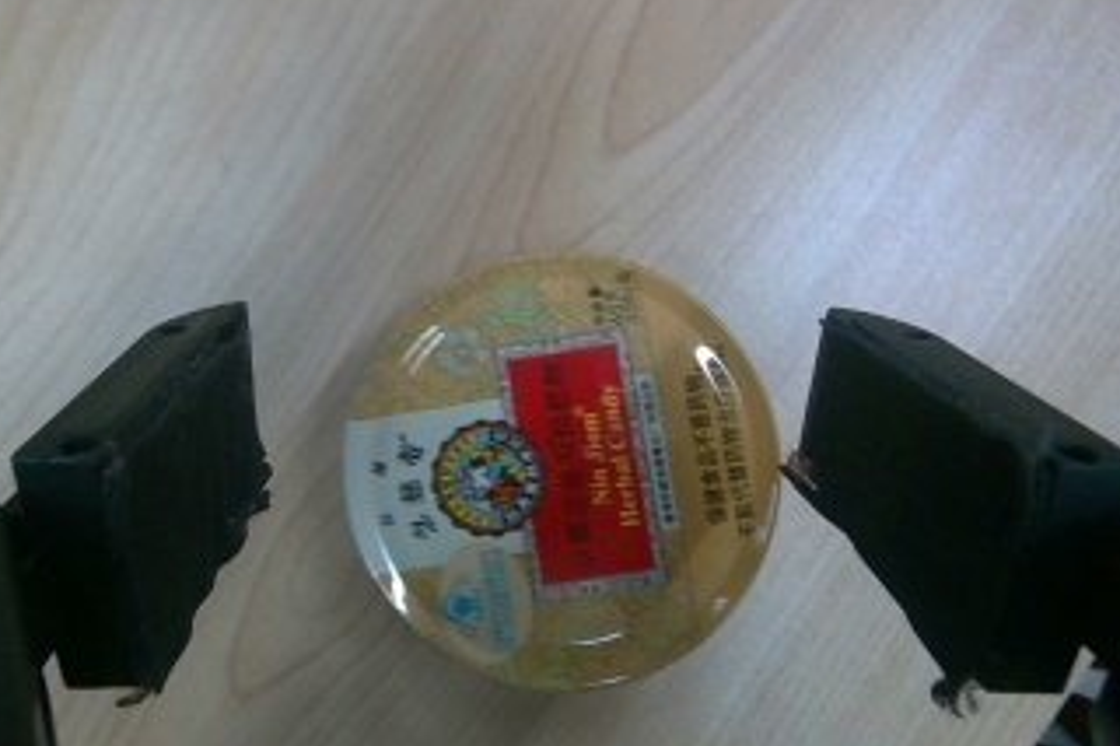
What's the straight distance from the red label at (568, 387) over to the round tin at (561, 478)? Use centimeters. Tell me briefly. Looks like 1.4 centimetres.
Any idea how wide the round tin is? Use centimeters. Tell me briefly. 6.8 centimetres or so.
